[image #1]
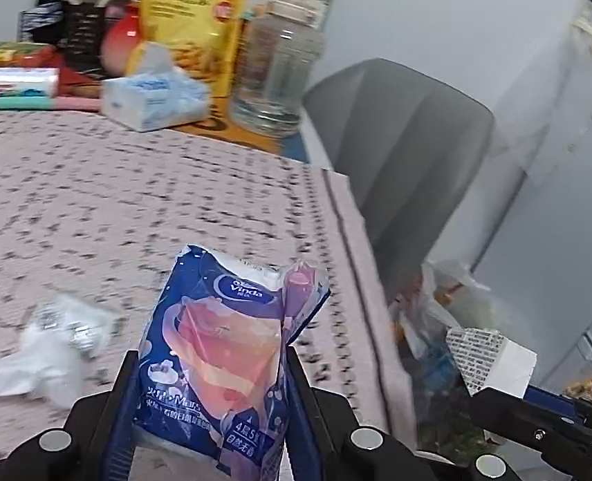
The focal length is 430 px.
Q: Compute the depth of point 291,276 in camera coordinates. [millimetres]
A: ~128 millimetres
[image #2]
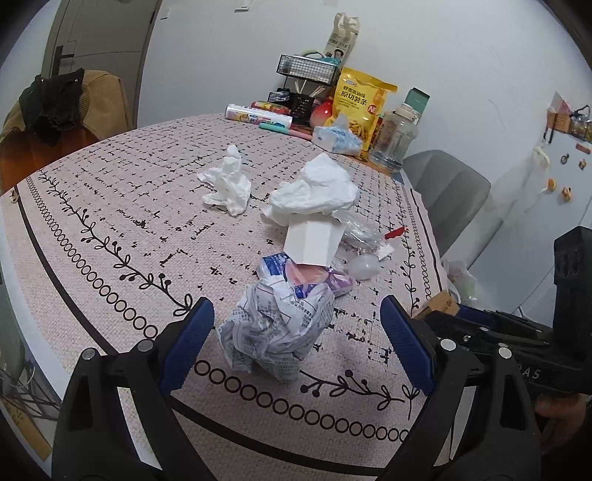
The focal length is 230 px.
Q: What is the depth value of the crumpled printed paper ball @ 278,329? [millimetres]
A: ~100 millimetres
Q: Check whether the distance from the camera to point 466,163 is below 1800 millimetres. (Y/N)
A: Y
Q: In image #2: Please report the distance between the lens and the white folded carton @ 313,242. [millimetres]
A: ~185 millimetres
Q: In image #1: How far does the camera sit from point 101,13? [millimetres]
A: ~693 millimetres
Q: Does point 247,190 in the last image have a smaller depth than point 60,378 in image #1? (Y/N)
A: N
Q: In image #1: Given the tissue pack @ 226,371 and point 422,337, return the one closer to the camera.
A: the tissue pack @ 226,371
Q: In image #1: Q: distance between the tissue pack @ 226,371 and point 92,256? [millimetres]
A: ~235 millimetres
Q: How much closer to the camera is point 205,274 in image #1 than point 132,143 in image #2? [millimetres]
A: 202 millimetres
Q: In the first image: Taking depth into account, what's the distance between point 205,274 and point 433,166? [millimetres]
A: ~744 millimetres
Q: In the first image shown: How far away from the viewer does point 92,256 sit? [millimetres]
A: ~295 millimetres
